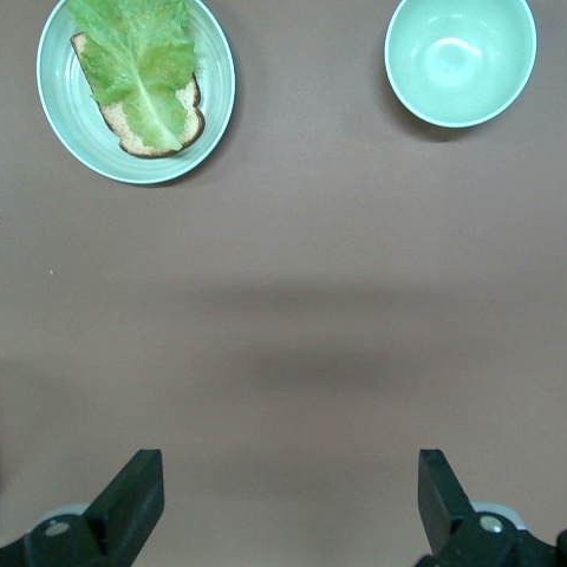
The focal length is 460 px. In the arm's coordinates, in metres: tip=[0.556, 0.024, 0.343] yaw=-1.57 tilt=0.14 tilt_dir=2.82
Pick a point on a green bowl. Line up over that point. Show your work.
Green bowl: pixel (458, 60)
Going straight down, the gripper lands at: (324, 276)
Gap right in the image ≈ 0.136 m
Gap up in the image ≈ 0.217 m
Image right, in the arm's axes = (cos(yaw), sin(yaw)) = (cos(-1.57), sin(-1.57)) = (0.001, -1.000)
Image up, in the arm's axes = (-sin(yaw), cos(yaw)) = (1.000, 0.001)
Move = gap right × image right + gap up × image up = 0.136 × (0.001, -1.000) + 0.217 × (1.000, 0.001) = (0.217, -0.136) m
New position = tip + move = (0.556, 0.024) + (0.217, -0.136) = (0.773, -0.112) m
Distance to move = √(0.217² + (-0.136)²) = 0.256 m
Lined up already (within 0.02 m)? 0.256 ≥ 0.02, so no
